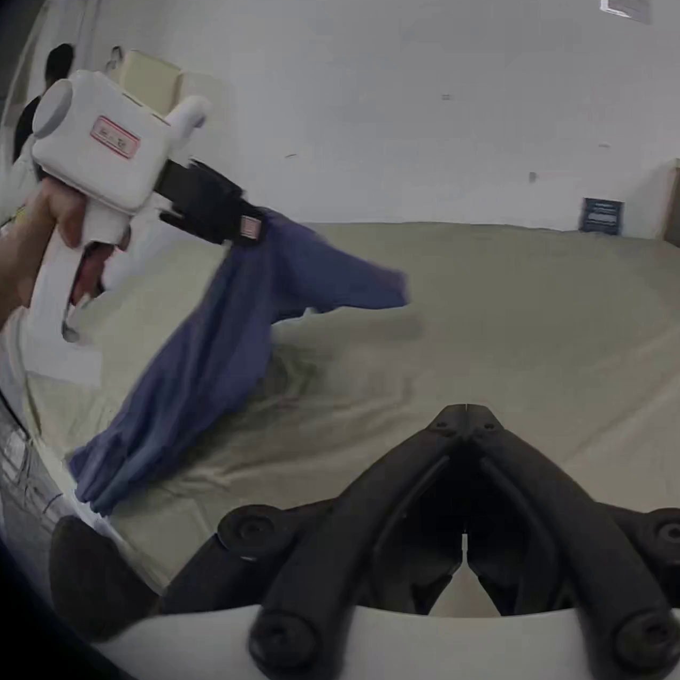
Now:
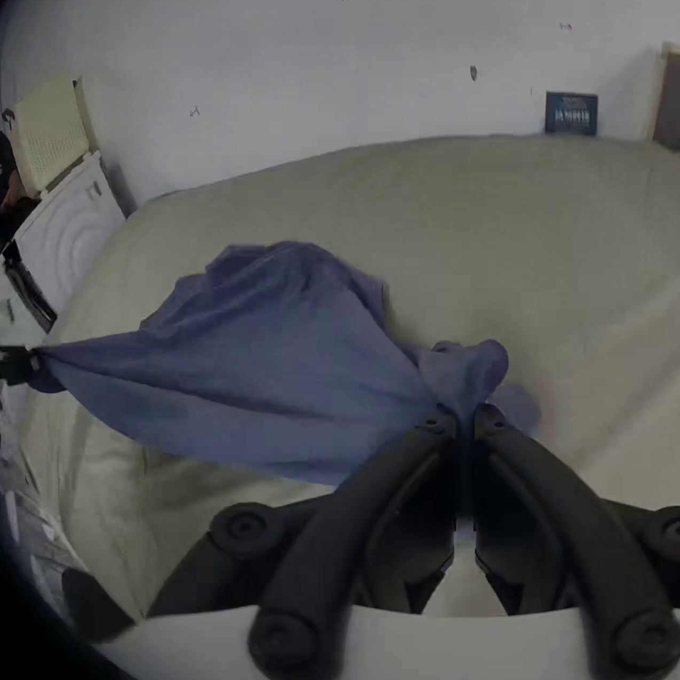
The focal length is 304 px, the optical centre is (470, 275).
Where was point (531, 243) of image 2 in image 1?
[582, 301]
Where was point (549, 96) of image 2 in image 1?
[586, 201]
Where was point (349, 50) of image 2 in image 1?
[439, 141]
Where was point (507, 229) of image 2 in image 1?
[566, 292]
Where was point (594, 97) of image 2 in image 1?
[620, 204]
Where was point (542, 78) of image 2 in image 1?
[581, 186]
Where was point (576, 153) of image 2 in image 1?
[602, 245]
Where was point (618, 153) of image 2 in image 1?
[636, 248]
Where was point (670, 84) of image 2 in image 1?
[679, 193]
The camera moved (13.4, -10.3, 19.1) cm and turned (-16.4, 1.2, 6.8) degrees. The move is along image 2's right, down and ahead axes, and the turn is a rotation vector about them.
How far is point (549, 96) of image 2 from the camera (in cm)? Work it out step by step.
Same point in image 1: (586, 201)
Lens distortion: too large to triangulate
Estimated depth ≈ 80.4 cm
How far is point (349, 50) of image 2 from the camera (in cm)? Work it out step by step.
Same point in image 1: (439, 141)
Lens distortion: too large to triangulate
Estimated depth ≈ 66.1 cm
